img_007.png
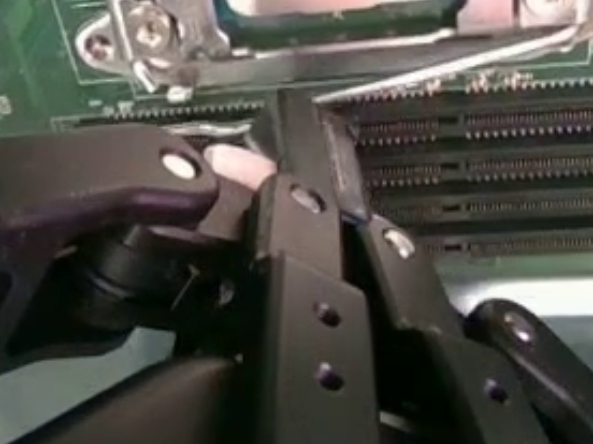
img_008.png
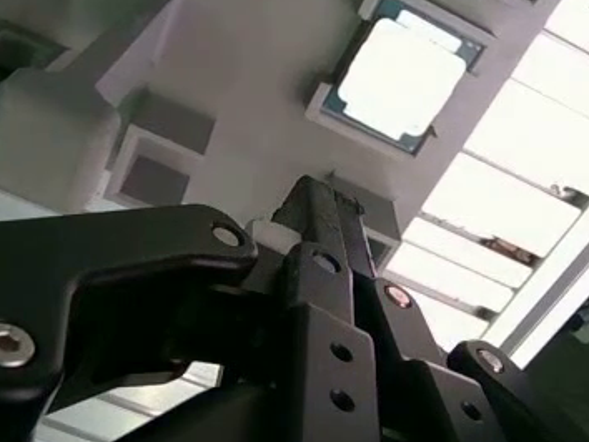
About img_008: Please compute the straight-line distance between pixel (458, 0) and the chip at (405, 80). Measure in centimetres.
3.9 cm

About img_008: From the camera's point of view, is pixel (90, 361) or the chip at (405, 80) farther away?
The chip at (405, 80) is deeper.

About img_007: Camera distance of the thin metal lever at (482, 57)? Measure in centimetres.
Looks like 15.7 cm.

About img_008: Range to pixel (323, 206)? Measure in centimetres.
Somewhere near 15.6 cm.

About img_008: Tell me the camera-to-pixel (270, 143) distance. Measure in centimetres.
That's 31.0 cm.

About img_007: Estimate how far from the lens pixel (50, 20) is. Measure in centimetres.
Estimated at 16.2 cm.

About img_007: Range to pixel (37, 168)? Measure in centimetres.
It's about 9.5 cm away.

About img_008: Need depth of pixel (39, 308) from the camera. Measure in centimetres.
I'd estimate 7.6 cm.

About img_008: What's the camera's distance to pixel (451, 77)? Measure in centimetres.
27.8 cm from the camera.

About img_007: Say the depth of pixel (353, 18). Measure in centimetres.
Roughly 14.9 cm.

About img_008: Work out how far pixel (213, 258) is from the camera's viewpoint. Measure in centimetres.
10.9 cm from the camera.

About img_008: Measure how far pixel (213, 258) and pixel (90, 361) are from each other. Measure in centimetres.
My estimate is 2.6 cm.

